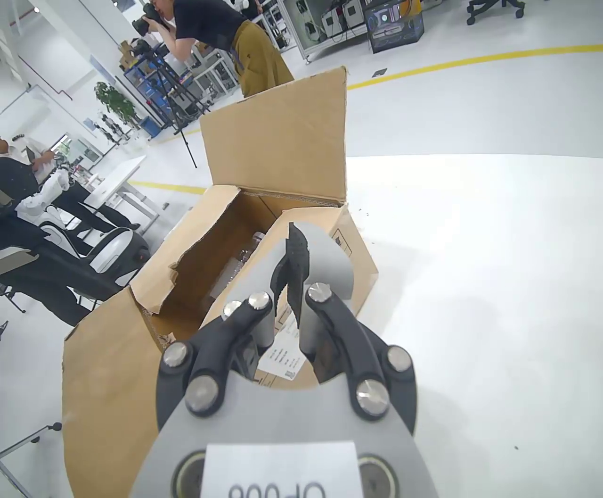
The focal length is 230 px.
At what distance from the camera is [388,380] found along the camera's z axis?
0.06m

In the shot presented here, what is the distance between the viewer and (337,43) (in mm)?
2849

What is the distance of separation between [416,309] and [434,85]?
1.96m

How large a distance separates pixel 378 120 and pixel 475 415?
1841 millimetres

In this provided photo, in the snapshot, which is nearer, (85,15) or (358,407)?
(358,407)

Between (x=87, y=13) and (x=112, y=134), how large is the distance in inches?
91.41

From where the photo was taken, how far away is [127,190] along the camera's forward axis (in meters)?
1.86

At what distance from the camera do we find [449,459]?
19.5 centimetres

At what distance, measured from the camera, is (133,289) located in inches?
14.17

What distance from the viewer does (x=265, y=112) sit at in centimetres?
27.0

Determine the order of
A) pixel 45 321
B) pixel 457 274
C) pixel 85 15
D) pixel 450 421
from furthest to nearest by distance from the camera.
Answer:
1. pixel 85 15
2. pixel 45 321
3. pixel 457 274
4. pixel 450 421

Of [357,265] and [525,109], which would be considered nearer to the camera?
[357,265]

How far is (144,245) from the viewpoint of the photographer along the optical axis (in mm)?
2089

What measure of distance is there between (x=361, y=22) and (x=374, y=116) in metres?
1.85

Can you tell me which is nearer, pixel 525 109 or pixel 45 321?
pixel 525 109

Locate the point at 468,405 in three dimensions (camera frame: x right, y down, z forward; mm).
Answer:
(179, 167, 211)

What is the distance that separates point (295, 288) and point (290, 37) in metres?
5.41

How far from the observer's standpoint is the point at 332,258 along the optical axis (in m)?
0.10

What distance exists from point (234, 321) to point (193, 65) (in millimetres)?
6033

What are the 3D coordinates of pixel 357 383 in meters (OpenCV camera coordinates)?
(0.017, 0.038, 0.059)

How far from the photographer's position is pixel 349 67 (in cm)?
242.5

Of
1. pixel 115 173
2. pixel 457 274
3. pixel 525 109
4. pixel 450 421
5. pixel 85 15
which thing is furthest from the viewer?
pixel 85 15

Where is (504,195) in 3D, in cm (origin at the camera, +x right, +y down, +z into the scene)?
(30.4, -6.5, 30.3)
